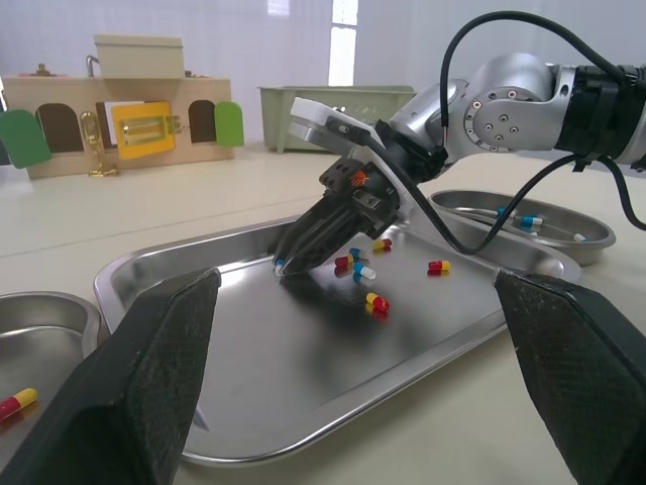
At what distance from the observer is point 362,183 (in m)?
0.282

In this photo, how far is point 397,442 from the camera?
170 millimetres

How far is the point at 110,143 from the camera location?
22.62 inches

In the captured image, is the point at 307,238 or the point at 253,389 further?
the point at 307,238

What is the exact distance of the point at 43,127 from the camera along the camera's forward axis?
53.2 centimetres

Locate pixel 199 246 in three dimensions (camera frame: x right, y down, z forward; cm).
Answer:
(-9.6, 0.3, 30.4)

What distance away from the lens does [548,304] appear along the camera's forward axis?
80 millimetres

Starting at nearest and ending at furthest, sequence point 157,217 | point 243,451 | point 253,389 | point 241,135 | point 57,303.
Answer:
point 243,451
point 253,389
point 57,303
point 157,217
point 241,135

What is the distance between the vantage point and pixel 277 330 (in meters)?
0.243

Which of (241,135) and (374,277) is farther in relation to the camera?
(241,135)

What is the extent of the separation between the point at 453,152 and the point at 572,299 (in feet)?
0.818

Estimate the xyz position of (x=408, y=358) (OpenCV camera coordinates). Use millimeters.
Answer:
(46, 64, 220)

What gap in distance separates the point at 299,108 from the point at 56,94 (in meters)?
0.446

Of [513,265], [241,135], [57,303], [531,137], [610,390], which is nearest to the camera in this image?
[610,390]

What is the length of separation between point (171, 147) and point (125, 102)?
86mm

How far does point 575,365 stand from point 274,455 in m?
0.104

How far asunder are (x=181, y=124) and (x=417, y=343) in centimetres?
53.1

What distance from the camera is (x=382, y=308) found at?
262 mm

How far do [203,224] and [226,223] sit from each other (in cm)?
2.3

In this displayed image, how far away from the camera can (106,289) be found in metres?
0.235

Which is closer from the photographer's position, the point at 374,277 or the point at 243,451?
the point at 243,451

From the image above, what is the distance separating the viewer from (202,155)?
652 millimetres

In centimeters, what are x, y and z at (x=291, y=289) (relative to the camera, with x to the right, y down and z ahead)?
(-2.4, 3.4, 28.8)
